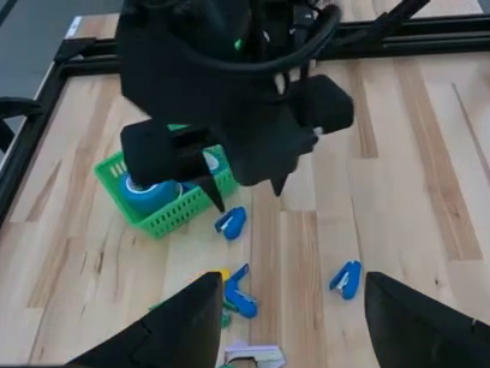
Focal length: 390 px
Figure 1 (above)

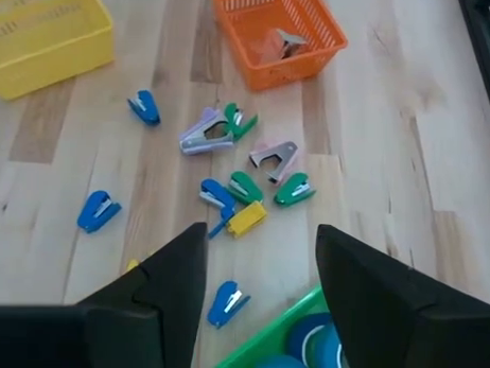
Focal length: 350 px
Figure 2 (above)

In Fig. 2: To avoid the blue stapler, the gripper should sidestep right.
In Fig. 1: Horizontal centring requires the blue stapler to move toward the left.
